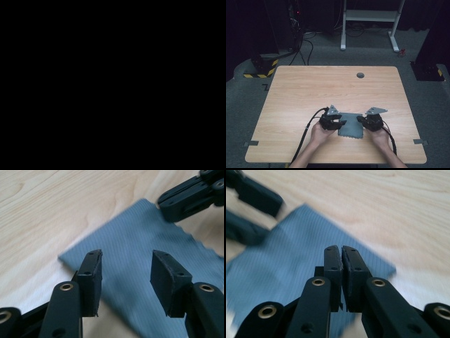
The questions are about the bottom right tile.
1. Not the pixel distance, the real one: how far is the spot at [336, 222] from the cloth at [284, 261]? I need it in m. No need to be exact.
It's about 0.07 m.
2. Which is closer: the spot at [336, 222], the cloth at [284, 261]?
The cloth at [284, 261] is the nearer one.
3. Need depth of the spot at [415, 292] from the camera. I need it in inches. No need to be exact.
5 in from the camera.
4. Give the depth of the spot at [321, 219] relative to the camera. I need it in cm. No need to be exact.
Estimated at 17 cm.
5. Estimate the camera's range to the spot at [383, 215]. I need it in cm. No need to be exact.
The camera is 17 cm from the spot at [383, 215].
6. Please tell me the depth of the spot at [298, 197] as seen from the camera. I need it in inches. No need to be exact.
Around 8 in.
